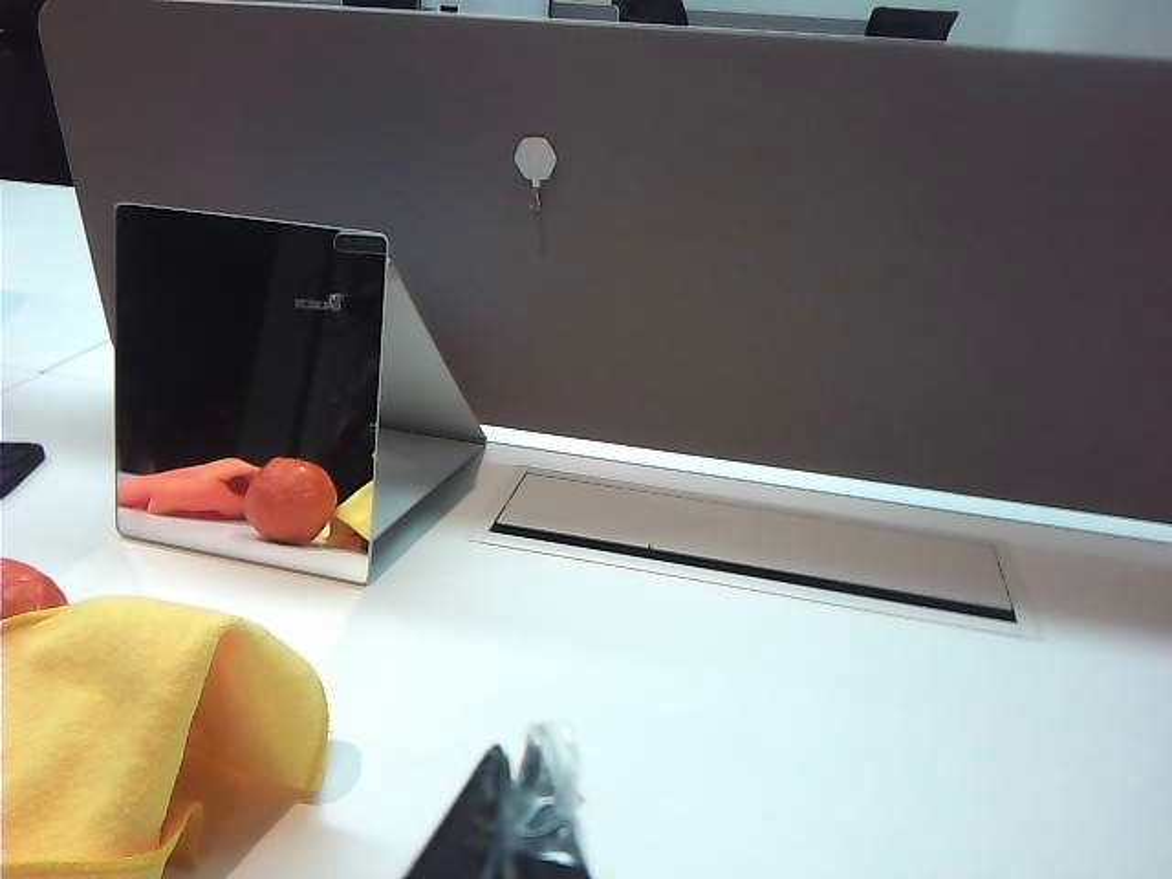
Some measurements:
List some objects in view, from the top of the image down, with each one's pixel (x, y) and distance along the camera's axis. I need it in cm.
1. gray desk divider: [945, 266], 59.0 cm
2. silver mirror: [284, 398], 54.8 cm
3. black phone: [19, 460], 65.9 cm
4. red fruit: [290, 500], 55.7 cm
5. red fruit: [24, 588], 44.2 cm
6. yellow cloth: [121, 718], 34.0 cm

